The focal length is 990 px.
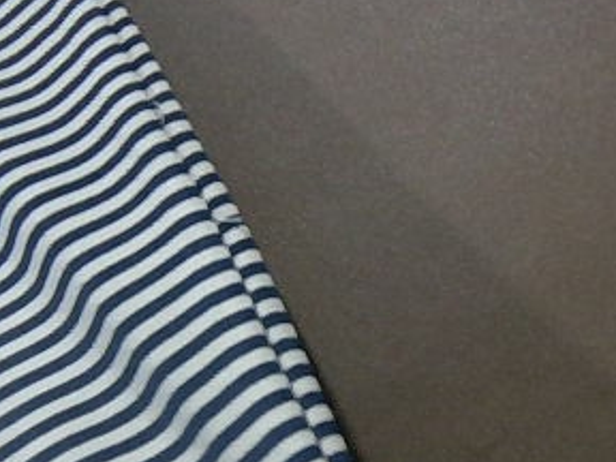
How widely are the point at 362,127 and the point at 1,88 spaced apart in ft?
0.311

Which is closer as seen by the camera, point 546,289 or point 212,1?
point 546,289

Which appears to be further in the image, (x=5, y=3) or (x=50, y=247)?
(x=5, y=3)

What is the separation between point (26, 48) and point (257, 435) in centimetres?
12.4

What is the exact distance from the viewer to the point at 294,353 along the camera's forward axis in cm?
21.2

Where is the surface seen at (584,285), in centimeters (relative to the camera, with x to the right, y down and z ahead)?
(6.1, 1.2, 21.1)

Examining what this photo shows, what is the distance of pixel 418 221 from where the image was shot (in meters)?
0.228

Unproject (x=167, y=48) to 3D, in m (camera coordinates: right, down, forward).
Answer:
(-0.035, -0.046, 0.261)

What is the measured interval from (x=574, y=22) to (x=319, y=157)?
2.66 inches

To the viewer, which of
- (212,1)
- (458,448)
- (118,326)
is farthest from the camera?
(212,1)

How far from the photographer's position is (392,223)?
9.03 inches

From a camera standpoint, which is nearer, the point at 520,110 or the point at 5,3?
the point at 520,110

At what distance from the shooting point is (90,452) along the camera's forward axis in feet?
0.744

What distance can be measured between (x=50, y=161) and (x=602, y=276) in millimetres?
135

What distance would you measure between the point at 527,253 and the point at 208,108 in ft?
0.290

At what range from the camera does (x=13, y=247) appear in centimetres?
25.0

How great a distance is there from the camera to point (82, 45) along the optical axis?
26.1 cm

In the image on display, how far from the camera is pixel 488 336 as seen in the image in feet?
0.705

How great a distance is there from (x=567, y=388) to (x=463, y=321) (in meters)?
0.028

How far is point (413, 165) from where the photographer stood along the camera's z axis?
23.2 cm

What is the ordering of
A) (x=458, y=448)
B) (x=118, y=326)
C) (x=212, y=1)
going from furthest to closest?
(x=212, y=1) → (x=118, y=326) → (x=458, y=448)

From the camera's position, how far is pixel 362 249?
0.754ft

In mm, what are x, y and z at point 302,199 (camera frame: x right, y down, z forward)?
(-1, -7, 238)
